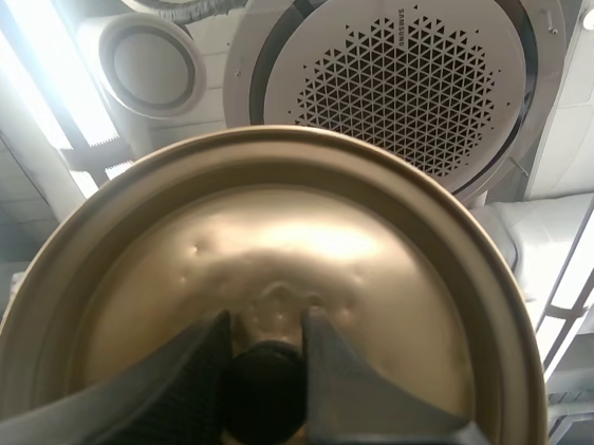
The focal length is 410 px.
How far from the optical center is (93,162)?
1.401m

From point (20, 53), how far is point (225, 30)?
573 millimetres

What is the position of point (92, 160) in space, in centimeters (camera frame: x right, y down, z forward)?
(-68.6, -21.0, 139.4)

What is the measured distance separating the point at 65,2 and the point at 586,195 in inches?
93.92

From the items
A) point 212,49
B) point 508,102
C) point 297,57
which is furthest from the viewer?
point 212,49

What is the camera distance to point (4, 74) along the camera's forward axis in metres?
1.196

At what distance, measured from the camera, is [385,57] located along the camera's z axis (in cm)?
107.3

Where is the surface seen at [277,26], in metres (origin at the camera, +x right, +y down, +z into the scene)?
(-0.049, -0.496, 1.039)

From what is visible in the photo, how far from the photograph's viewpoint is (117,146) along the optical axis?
1385 millimetres

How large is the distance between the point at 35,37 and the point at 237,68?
1.828ft

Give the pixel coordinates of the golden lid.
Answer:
(272,276)

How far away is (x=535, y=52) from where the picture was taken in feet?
3.574

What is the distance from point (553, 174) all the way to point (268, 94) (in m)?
1.530

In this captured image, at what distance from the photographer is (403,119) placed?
1197 millimetres

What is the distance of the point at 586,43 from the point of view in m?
1.457

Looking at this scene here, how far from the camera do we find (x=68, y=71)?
119.9cm

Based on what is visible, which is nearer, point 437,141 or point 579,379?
point 437,141

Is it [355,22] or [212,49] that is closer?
[355,22]
